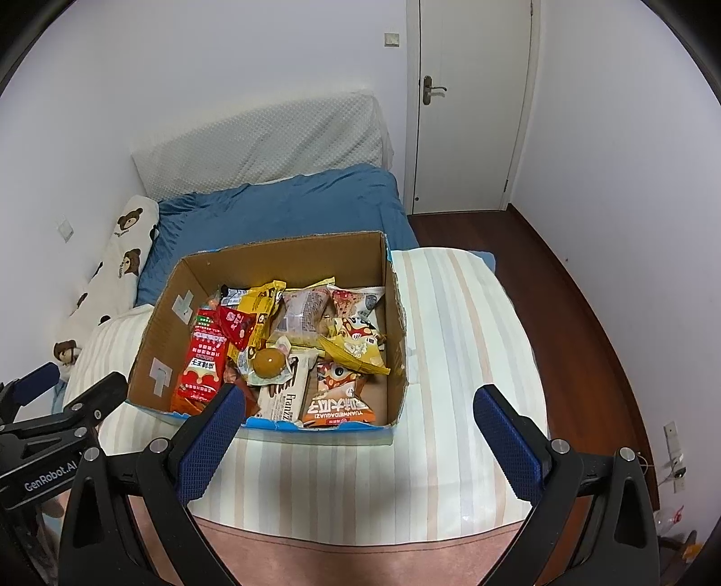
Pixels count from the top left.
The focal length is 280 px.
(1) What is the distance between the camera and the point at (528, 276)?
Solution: 1518 millimetres
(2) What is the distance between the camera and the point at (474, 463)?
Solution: 279 millimetres
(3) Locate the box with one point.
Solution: (396, 316)
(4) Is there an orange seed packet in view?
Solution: Yes
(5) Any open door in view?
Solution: No
